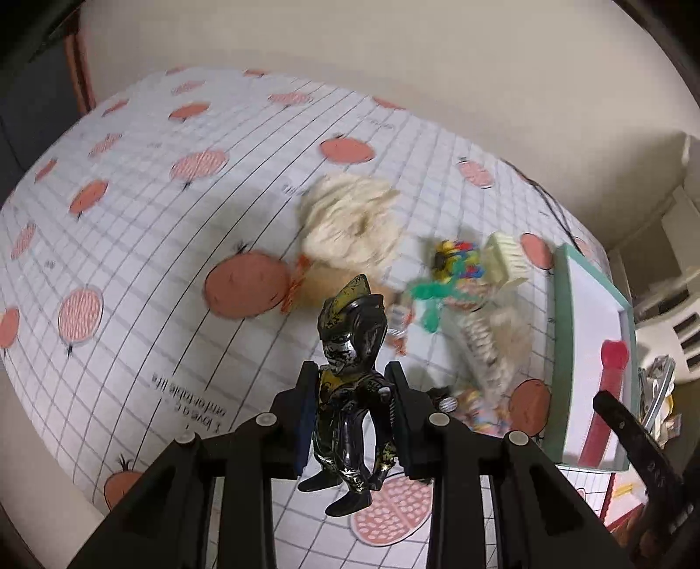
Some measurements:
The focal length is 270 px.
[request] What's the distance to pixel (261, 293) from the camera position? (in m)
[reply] 0.21m
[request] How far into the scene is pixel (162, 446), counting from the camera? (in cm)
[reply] 14cm
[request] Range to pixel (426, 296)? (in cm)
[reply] 23cm
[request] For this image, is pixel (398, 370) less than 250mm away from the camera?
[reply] yes
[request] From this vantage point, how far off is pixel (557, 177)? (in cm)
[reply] 40cm
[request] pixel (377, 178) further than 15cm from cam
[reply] yes
